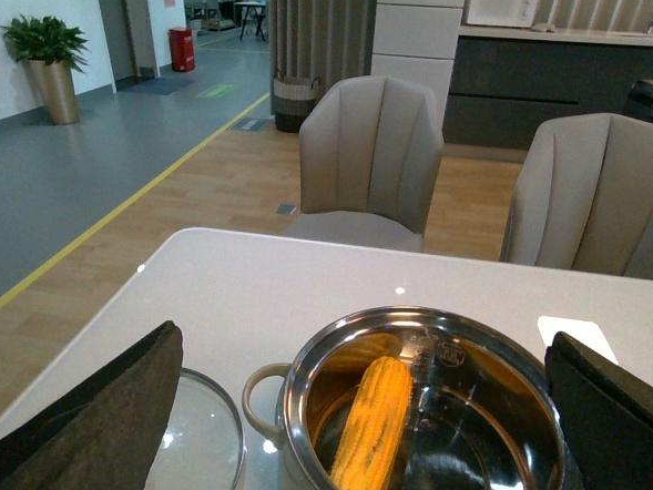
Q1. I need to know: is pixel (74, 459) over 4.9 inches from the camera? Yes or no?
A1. No

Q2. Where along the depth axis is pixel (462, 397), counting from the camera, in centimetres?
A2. Somewhere near 44.3 centimetres.

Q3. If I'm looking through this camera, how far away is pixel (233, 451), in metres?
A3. About 0.457 metres from the camera.

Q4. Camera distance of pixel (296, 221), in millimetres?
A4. Depth: 1538 millimetres.

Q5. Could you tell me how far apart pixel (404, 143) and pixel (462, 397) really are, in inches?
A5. Best guess: 44.4 inches.

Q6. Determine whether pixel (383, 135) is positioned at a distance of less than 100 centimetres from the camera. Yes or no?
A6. No

